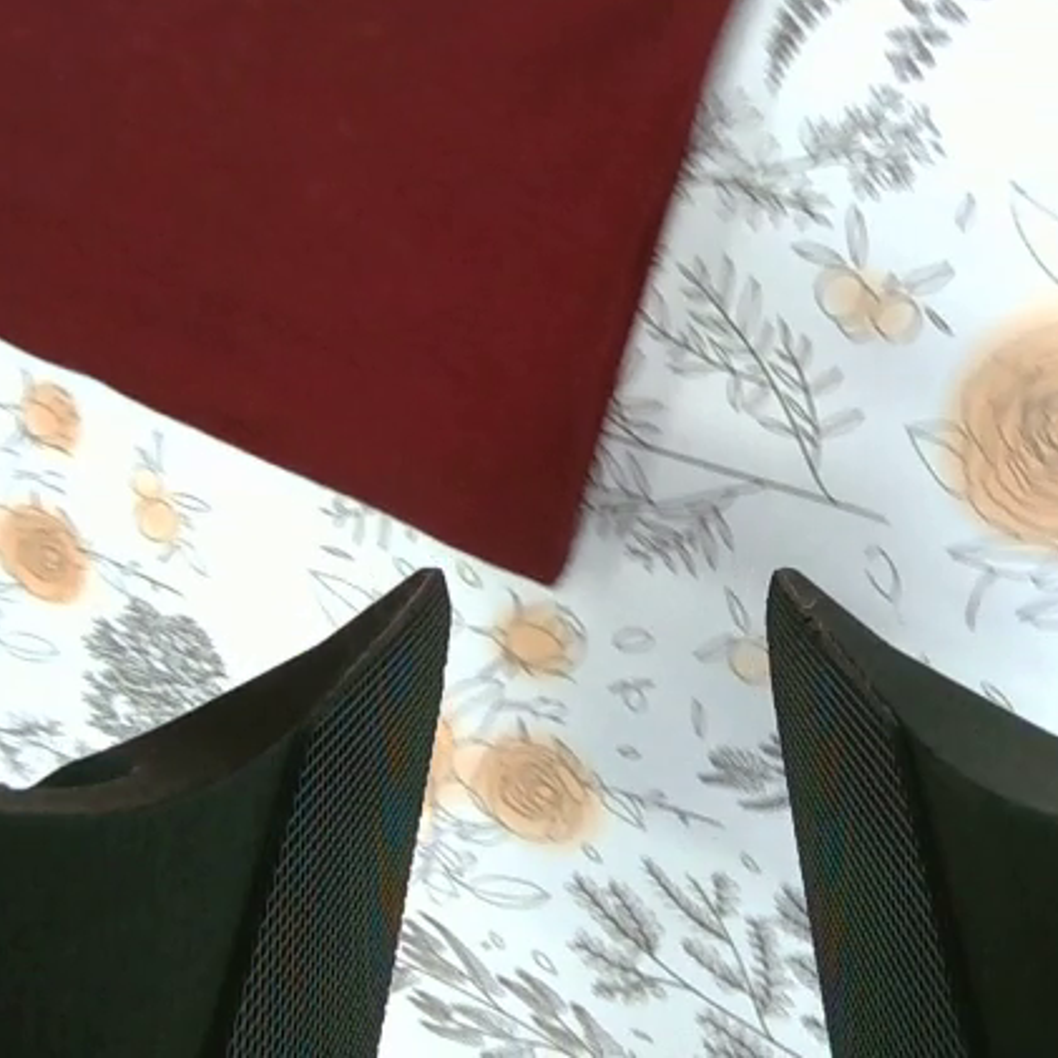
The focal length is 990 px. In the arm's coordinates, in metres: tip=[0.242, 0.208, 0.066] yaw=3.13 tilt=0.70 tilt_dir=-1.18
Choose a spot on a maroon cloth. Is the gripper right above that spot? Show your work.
Maroon cloth: pixel (292, 141)
Spot straight below the gripper: (695, 500)
Gap right in the picture ≈ -0.087 m
Gap up in the picture ≈ 0.072 m
Picture right, in the arm's axes = (cos(yaw), sin(yaw)) = (cos(3.13), sin(3.13)) = (-1.000, 0.012)
Picture up, in the arm's axes = (-sin(yaw), cos(yaw)) = (-0.012, -1.000)
Move = gap right · picture right + gap up · picture up = -0.087 · (-1.000, 0.012) + 0.072 · (-0.012, -1.000) = (0.086, -0.073) m
Goal = tip + move = (0.242, 0.208) + (0.086, -0.073) = (0.328, 0.135) m
Length of the move = √(0.086² + (-0.073)²) = 0.113 m
Lined up (within 0.02 m)? 0.113 ≥ 0.02, so no
